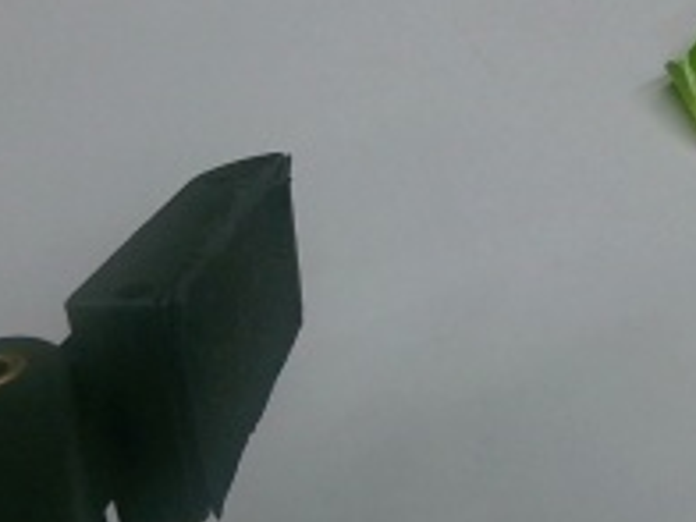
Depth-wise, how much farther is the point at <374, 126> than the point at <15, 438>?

21.3 centimeters

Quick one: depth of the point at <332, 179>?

26.9 centimeters

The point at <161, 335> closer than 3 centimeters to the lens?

nope

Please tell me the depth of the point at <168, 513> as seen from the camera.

8.5 centimeters

